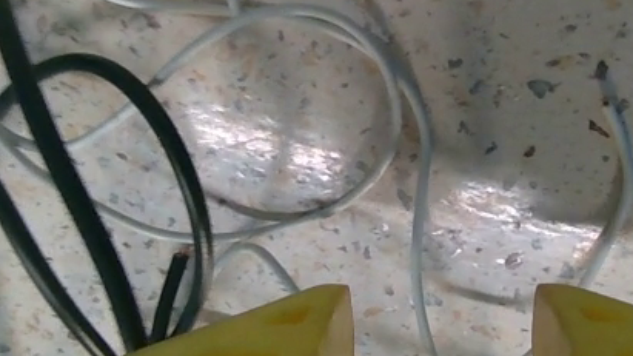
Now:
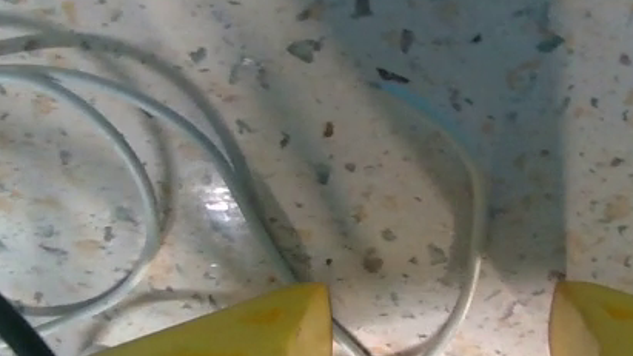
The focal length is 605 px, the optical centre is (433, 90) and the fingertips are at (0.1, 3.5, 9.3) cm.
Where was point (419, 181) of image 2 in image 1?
[581, 213]
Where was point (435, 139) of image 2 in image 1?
[607, 184]
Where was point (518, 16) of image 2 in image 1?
out of view
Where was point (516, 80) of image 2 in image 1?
out of view
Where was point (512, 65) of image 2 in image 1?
out of view
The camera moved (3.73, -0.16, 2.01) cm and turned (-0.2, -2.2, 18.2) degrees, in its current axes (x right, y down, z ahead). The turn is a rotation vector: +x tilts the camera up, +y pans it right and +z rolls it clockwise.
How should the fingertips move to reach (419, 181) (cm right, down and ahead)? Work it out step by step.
Same point in image 1: (581, 213)
Lens distortion: small
Corrected for the turn = (581, 213) rotated by (0.2, 2.2, -18.2) degrees = (637, 156)
Disparity in x = 637 − 419 = 218 px
Pixels from centre = 637 − 433 = 204 px
Depth = (focal length × move right − pixels from centre × move ahead) ÷ disparity = (605 × 3.73 − 204 × 2.01) ÷ 218 = (2256.65 − 410.04) ÷ 218 = 1846.61 ÷ 218 = 8.5 cm
Right of the camera = (x − centre x) × depth ÷ focal length = (419 − 433) × 8.5 ÷ 605 = -0.2 cm
Down from the camera = (y − centre y) × depth ÷ focal length = (181 − 90) × 8.5 ÷ 605 = 1.3 cm
Offset = (right, down, depth) − fingertips = (-0.2, 1.3, 8.5) − (0.1, 3.5, 9.3) = (-0.3, -2.2, -0.8) cm
If I closed now, would that point be between the fingertips? no
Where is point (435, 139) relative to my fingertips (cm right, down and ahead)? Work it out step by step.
Same point in image 1: (607, 184)
Lens distortion: small
Corrected for the turn = (607, 184) rotated by (0.2, 2.2, -18.2) degrees = (653, 120)
Disparity in x = 653 − 435 = 218 px
Pixels from centre = 653 − 433 = 220 px
Depth = (focal length × move right − pixels from centre × move ahead) ÷ disparity = (605 × 3.73 − 220 × 2.01) ÷ 218 = (2256.65 − 442.2) ÷ 218 = 1814.45 ÷ 218 = 8.3 cm
Right of the camera = (x − centre x) × depth ÷ focal length = (435 − 433) × 8.3 ÷ 605 = 0.0 cm
Down from the camera = (y − centre y) × depth ÷ focal length = (139 − 90) × 8.3 ÷ 605 = 0.7 cm
Offset = (right, down, depth) − fingertips = (0.0, 0.7, 8.3) − (0.1, 3.5, 9.3) = (-0.1, -2.8, -1.0) cm
If I closed now, would that point be between the fingertips? no
